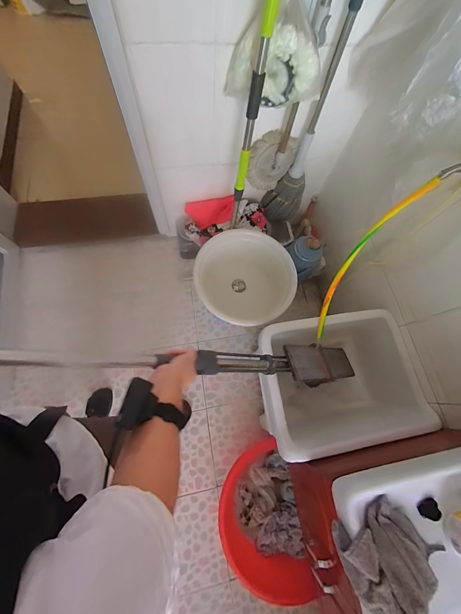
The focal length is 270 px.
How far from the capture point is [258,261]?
1167 mm

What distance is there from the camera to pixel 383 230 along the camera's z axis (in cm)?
92.3

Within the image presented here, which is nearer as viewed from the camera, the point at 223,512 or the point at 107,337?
the point at 223,512

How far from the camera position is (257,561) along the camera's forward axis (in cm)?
114.4

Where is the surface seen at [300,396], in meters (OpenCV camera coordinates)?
(0.304, 0.376, 1.173)

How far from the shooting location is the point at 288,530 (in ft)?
3.862

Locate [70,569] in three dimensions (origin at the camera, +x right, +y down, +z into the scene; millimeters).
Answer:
(-101, 165, 182)

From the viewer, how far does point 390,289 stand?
100.1 centimetres

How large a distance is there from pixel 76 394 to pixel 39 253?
32.71 inches

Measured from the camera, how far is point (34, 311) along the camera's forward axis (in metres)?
1.382

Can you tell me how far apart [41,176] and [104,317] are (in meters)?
0.966

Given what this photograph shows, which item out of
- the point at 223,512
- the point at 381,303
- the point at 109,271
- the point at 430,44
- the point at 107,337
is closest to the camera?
the point at 430,44

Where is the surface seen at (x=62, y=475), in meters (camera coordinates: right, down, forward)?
(-0.225, 0.223, 0.375)

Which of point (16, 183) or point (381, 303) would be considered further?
point (16, 183)

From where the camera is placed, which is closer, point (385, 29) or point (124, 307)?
point (385, 29)

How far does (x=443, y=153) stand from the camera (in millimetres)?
690

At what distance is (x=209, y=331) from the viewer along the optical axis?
1461 millimetres

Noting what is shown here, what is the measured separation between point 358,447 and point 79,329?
1.321 m

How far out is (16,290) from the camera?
4.562 feet

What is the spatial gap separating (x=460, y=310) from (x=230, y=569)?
1.314 metres

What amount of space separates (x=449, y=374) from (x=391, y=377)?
0.728ft

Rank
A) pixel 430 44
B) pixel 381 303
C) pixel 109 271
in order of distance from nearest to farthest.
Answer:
pixel 430 44, pixel 381 303, pixel 109 271

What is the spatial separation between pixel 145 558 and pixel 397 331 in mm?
992
